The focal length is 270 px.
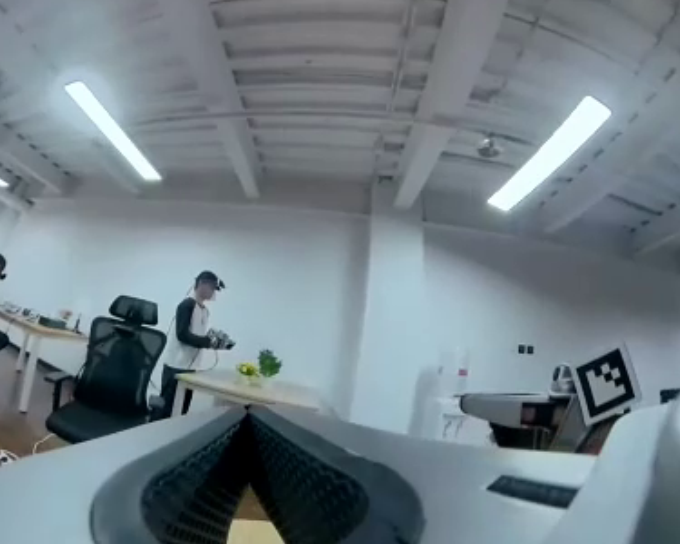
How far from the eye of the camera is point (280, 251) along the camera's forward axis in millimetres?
2787

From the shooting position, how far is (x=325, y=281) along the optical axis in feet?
9.049

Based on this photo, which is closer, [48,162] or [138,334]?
[138,334]

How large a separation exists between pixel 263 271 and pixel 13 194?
14.885 feet

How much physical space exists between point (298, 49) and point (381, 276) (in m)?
1.987

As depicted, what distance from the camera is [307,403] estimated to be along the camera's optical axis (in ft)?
5.737

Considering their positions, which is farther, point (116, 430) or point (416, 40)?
point (416, 40)

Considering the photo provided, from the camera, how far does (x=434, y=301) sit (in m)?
2.840

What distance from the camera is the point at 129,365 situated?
51.17 inches

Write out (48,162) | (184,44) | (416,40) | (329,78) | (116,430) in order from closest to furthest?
(116,430)
(184,44)
(416,40)
(329,78)
(48,162)

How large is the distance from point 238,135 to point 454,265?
8.015 ft

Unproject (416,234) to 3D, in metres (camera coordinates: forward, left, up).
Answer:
(2.813, -0.760, 0.361)

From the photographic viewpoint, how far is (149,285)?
8.405ft

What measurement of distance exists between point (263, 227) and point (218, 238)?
52.0 centimetres

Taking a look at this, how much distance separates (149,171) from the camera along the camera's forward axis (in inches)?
73.92

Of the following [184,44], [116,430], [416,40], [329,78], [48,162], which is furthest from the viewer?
[48,162]

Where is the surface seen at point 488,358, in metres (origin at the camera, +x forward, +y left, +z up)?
(2.766, -1.529, -0.851)

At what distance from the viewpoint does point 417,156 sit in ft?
7.018

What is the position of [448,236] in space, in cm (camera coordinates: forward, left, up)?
(301.8, -117.0, 36.6)

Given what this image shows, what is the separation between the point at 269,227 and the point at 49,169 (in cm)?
350.0

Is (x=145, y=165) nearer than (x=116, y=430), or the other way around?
(x=116, y=430)

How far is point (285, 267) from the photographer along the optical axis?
9.030ft

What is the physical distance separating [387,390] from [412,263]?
1.185m
